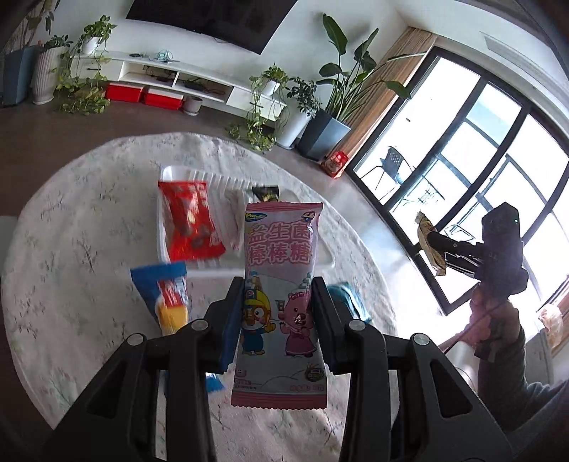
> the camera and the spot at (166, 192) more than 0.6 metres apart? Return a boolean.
False
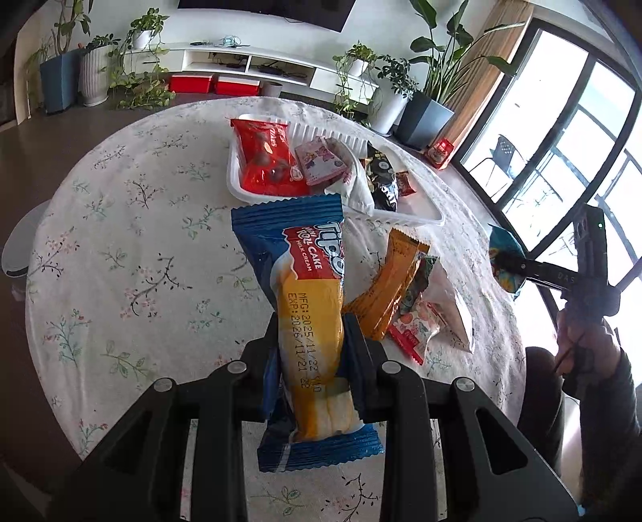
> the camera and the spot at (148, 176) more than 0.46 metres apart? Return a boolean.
False
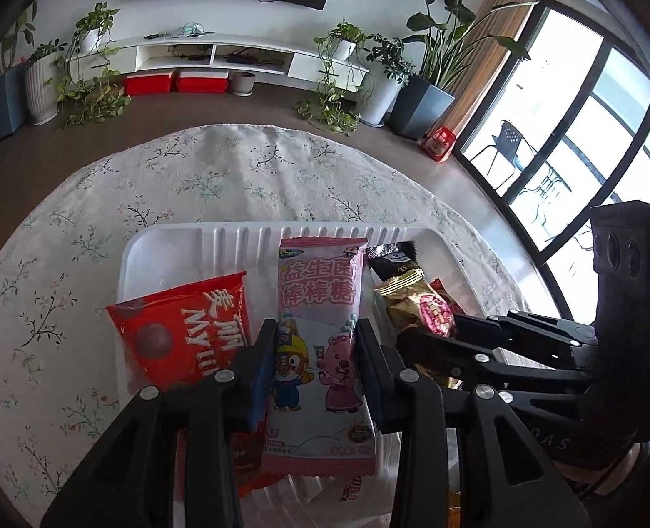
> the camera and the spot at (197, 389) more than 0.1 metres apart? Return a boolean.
False
